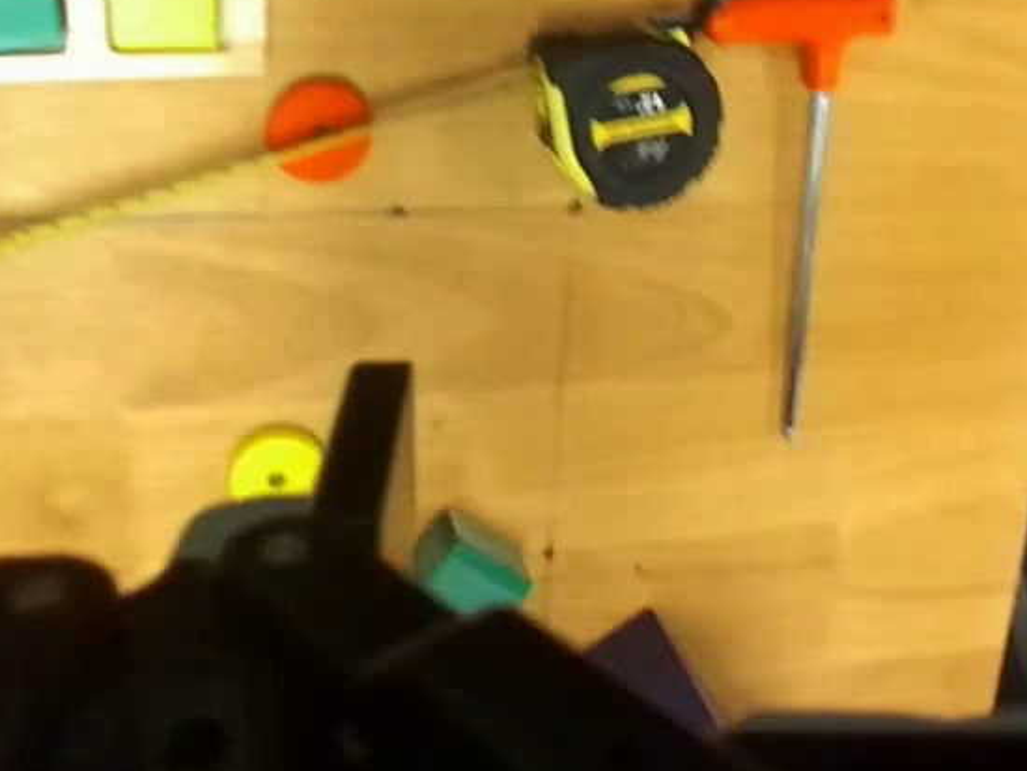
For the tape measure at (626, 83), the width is 0.065 metres.
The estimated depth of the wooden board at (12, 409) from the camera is 0.494 metres.
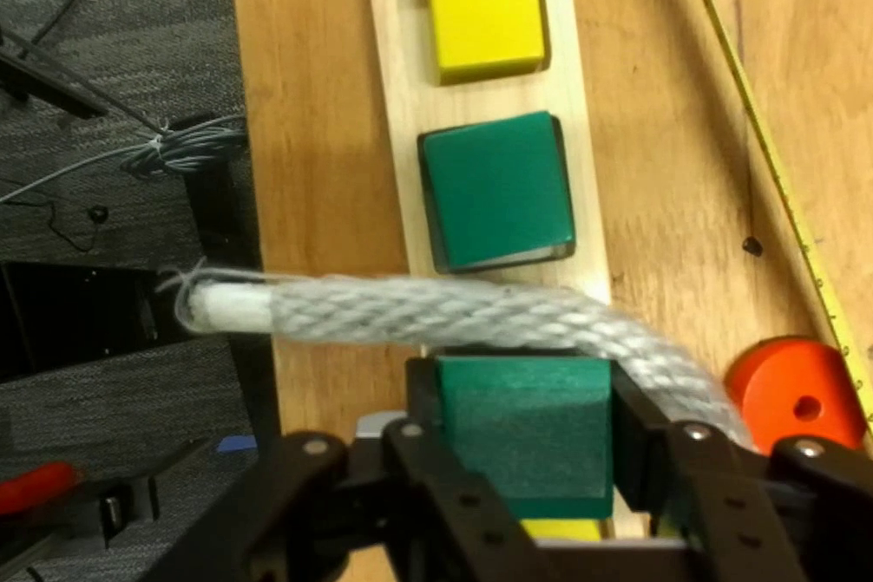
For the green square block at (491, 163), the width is 0.035 metres.
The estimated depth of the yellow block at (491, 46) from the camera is 0.164 metres.
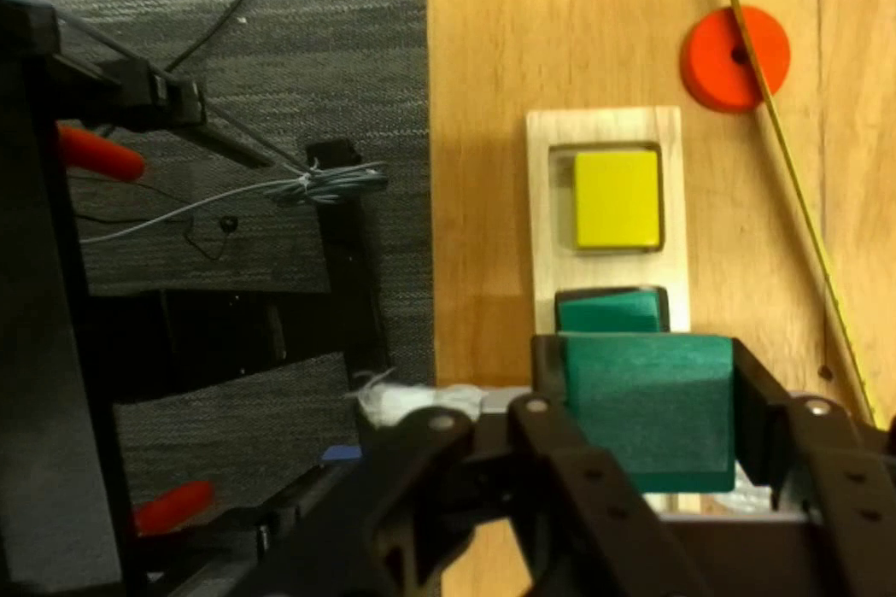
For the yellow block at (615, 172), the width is 0.028 metres.
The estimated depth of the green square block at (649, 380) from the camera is 0.147 metres.
